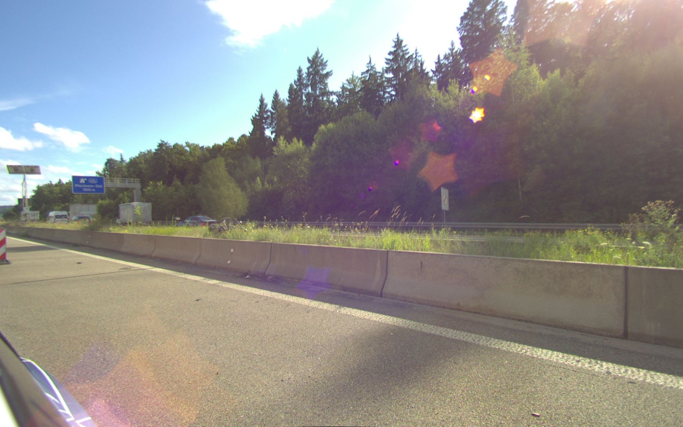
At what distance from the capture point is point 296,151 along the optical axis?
1634 inches

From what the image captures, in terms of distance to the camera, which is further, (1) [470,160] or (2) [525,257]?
(1) [470,160]

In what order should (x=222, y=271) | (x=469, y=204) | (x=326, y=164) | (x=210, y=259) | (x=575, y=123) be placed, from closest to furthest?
(x=222, y=271)
(x=210, y=259)
(x=575, y=123)
(x=469, y=204)
(x=326, y=164)

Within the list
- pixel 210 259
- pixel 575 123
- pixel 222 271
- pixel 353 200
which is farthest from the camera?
pixel 353 200

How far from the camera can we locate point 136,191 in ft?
225

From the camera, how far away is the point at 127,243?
50.9 ft

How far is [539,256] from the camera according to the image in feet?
17.3

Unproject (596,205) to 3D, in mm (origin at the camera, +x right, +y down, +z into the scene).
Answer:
(17398, -458, 23712)

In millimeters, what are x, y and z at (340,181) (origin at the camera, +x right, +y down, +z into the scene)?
(397, -2867, 33851)

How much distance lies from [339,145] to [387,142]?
19.1 ft

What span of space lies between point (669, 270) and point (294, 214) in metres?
37.1

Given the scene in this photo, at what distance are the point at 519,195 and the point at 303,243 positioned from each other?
2069cm

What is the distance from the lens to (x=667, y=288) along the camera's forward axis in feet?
13.3

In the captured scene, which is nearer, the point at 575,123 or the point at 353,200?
the point at 575,123

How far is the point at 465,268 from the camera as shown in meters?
5.61

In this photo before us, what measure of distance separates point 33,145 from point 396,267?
13785 mm

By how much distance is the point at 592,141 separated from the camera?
21.7 meters

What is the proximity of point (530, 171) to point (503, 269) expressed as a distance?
20995mm

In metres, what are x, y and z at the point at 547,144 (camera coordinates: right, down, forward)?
(13.40, -4.18, 22.50)

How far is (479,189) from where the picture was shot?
30512 mm

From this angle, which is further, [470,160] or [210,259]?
[470,160]

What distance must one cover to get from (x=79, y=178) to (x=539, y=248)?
73.8m

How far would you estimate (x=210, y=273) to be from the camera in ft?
31.7
